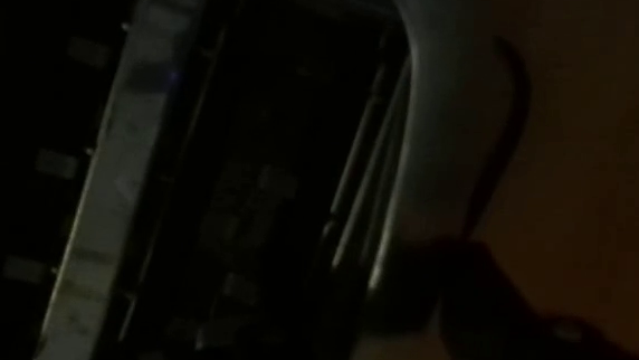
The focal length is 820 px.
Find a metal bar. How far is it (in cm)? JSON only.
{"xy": [171, 6], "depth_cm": 15.3}
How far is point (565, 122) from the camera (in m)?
0.312
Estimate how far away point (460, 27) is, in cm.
14.4
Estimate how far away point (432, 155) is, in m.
0.151
